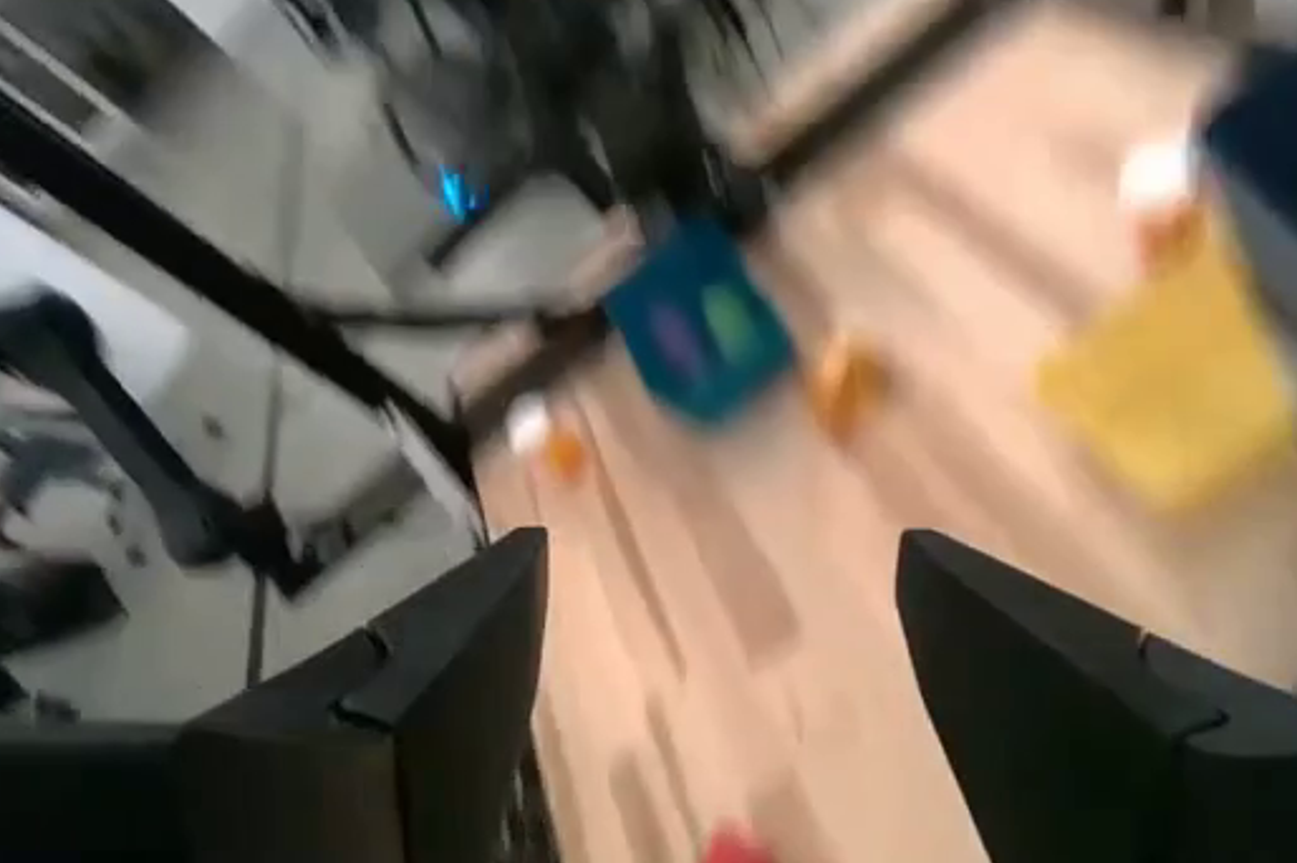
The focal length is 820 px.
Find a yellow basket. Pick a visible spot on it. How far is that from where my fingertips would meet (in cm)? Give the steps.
Where the fingertips would meet: pixel (725, 560), depth ≈ 10.9 cm
Yellow basket: pixel (1164, 389), depth ≈ 47.3 cm
Forward = object depth − fingertip depth = 47.3 − 10.9 = 36.4 cm
Right of the fingertips ≈ 29.2 cm
Down from the fingertips ≈ -3.7 cm
Straight-line distance = √(forward² + right² + down²) = √(36.4² + 29.2² + (-3.7)²) = 46.8 cm
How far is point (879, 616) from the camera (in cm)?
53.1
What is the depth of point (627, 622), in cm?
65.0
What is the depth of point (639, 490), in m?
0.724
